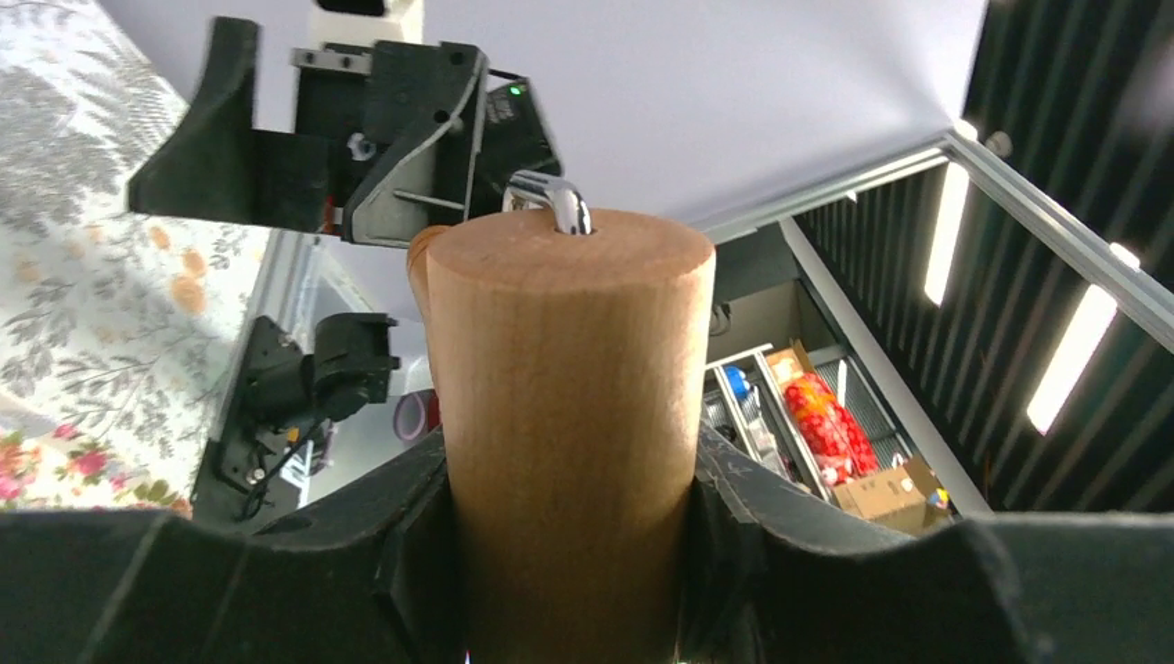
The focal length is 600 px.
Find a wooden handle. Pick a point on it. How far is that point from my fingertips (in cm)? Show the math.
Where the fingertips would meet: at (581, 413), depth ≈ 14.9 cm
Wooden handle: at (568, 314), depth ≈ 6.9 cm
Ahead = object depth − fingertip depth = 6.9 − 14.9 = -8.0 cm
Right of the fingertips ≈ 0.0 cm
Down from the fingertips ≈ -2.1 cm
Distance = √(ahead² + right² + down²) = √((-8.0)² + 0.0² + (-2.1)²) = 8.3 cm
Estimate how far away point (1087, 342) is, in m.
2.552
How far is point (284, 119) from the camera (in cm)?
71.0
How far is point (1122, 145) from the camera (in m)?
2.055
